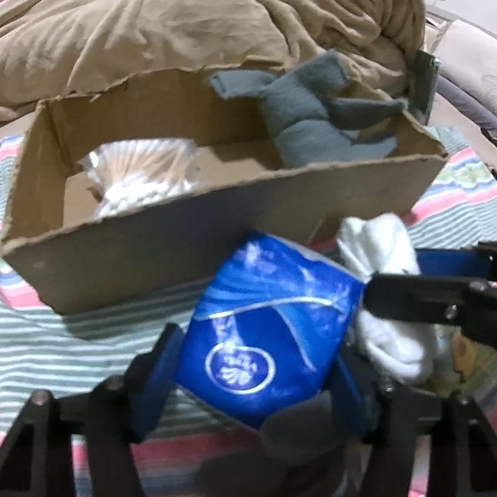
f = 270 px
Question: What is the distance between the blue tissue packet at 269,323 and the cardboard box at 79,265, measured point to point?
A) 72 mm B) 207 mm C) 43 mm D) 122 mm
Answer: A

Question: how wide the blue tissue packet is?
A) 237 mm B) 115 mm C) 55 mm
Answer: C

